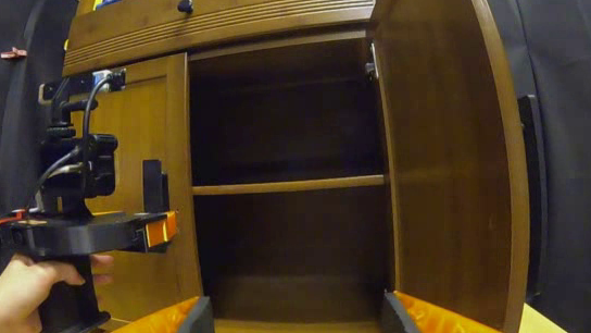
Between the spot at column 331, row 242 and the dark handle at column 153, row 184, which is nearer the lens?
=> the dark handle at column 153, row 184
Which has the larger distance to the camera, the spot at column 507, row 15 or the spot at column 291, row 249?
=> the spot at column 507, row 15
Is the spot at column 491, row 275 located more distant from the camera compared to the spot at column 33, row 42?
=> no
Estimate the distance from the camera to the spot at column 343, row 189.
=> about 812mm
